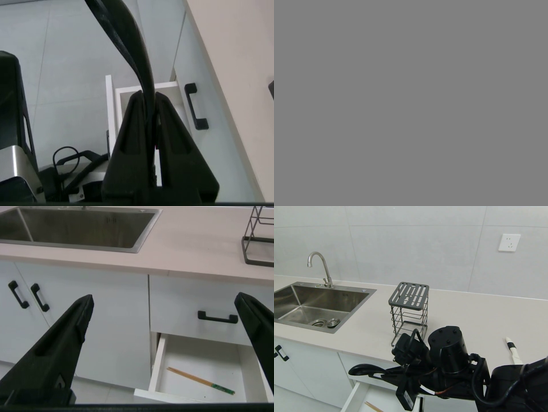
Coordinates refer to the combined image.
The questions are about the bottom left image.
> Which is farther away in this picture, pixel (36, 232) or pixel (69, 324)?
Pixel (36, 232)
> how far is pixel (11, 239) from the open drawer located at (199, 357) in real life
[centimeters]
Roughly 97.6 cm
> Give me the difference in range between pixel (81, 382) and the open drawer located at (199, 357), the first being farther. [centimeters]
Roughly 29.4 cm
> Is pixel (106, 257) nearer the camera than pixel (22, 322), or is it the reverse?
Pixel (106, 257)
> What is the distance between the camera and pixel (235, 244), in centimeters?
Roughly 51.6 cm
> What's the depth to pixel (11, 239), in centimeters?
Roughly 89.5 cm
